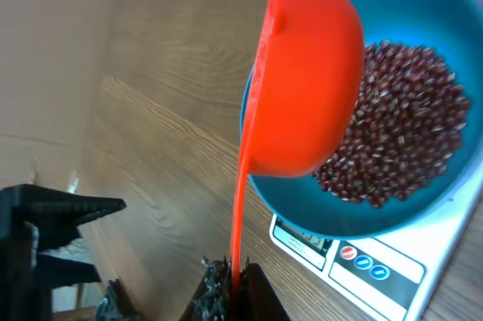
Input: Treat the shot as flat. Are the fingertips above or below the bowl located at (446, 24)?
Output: below
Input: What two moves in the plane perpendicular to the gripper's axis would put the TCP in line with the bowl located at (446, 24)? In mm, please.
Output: right by 121mm, up by 74mm
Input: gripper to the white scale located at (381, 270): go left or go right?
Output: right
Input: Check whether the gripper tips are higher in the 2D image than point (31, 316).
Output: yes
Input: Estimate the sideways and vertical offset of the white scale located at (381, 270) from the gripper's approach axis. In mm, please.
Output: right by 109mm, down by 102mm
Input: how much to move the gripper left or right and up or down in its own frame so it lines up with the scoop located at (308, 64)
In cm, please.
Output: right by 2.0cm, up by 6.1cm
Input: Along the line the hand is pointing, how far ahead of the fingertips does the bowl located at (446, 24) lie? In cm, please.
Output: 12.9cm
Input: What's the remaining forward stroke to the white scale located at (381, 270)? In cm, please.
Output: 11.2cm
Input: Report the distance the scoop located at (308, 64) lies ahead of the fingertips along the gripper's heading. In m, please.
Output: 0.023m
